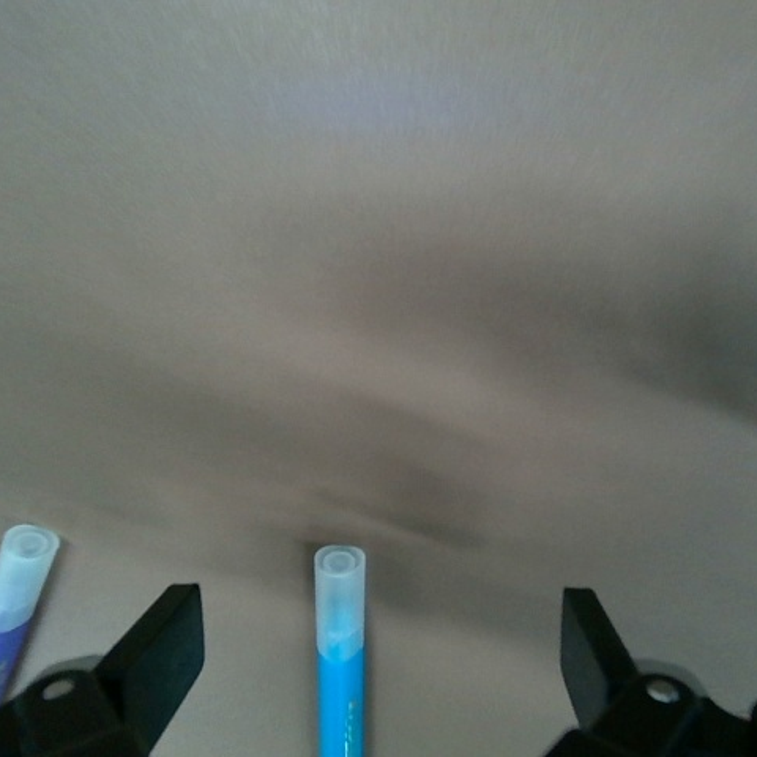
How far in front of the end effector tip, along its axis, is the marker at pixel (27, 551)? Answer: 0.029 m
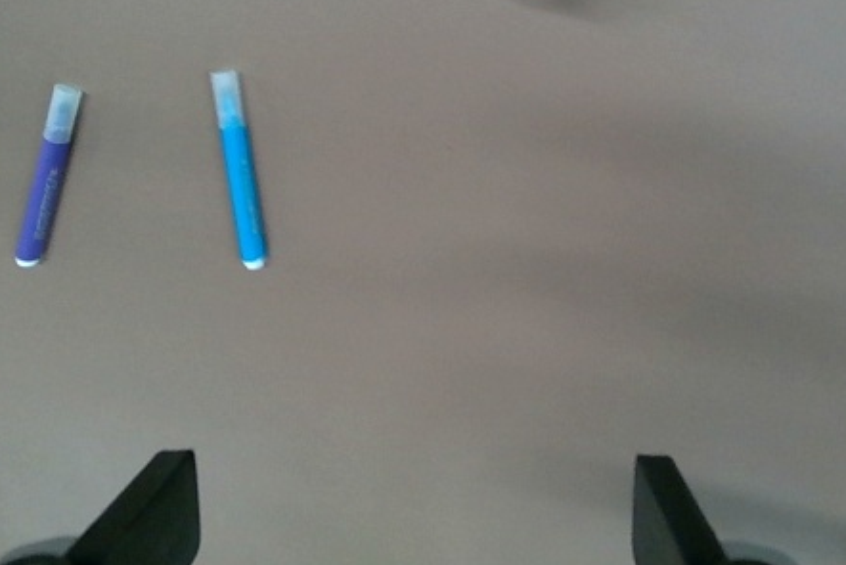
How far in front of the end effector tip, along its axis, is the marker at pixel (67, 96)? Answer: 0.312 m
